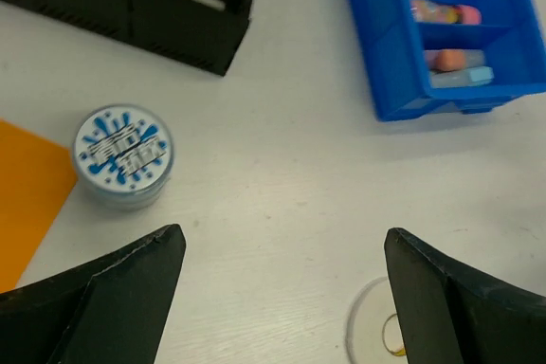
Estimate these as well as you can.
<question>If the gripper must move toward the orange folder, should it shift right or left in the camera image?</question>
<answer>left</answer>
<question>Suppose a fan blew on the orange folder from the side that faces the centre of the picture. Which way would it get pushed, left or right?</question>
<answer>left</answer>
